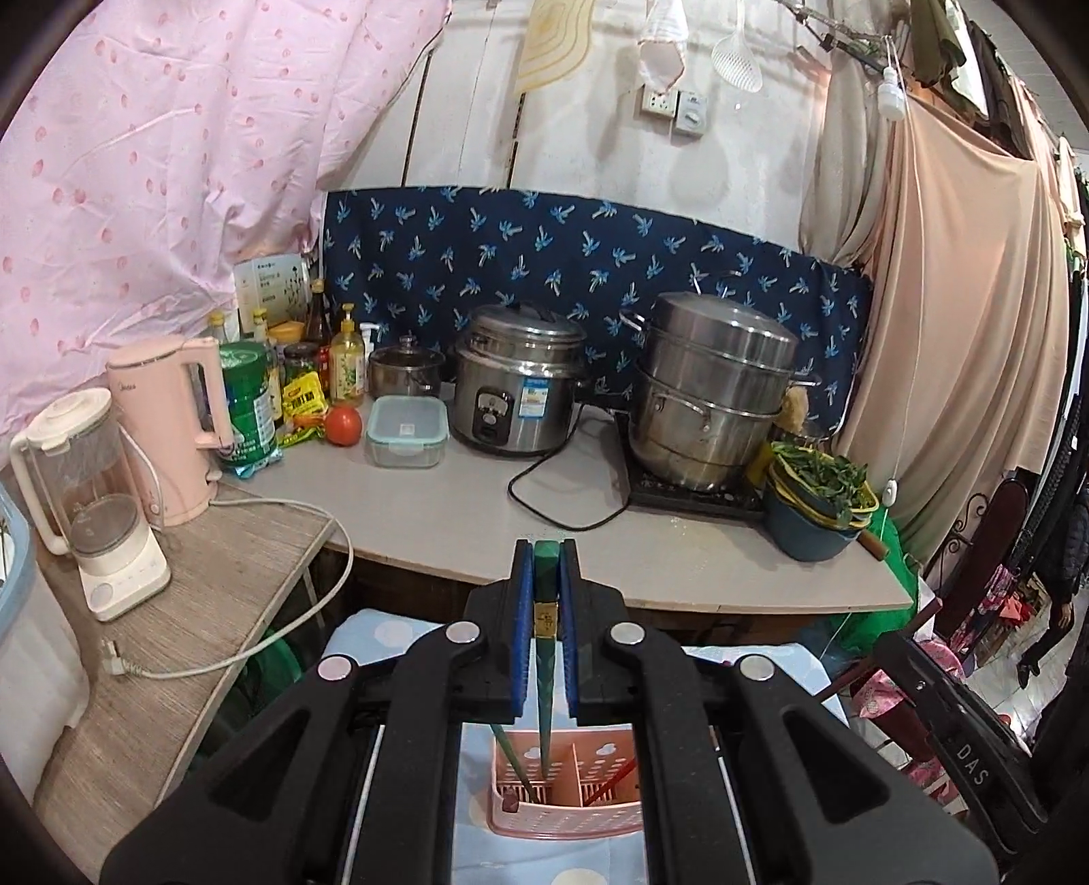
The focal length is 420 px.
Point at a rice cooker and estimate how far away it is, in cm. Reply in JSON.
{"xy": [519, 355], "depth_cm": 72.3}
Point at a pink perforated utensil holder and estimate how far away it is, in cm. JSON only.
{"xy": [584, 757], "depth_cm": 27.2}
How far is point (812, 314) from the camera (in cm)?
86.4
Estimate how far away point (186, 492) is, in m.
0.421
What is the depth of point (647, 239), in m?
0.855
